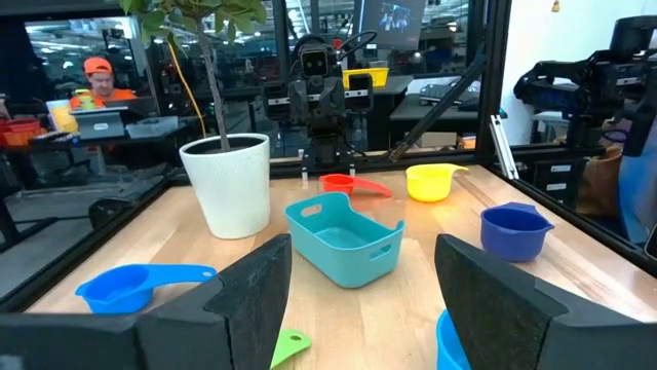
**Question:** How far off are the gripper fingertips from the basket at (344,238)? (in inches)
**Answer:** Around 15.1 inches

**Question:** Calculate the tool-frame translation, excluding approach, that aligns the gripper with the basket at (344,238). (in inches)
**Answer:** Right 0.3 inches; down 7.1 inches

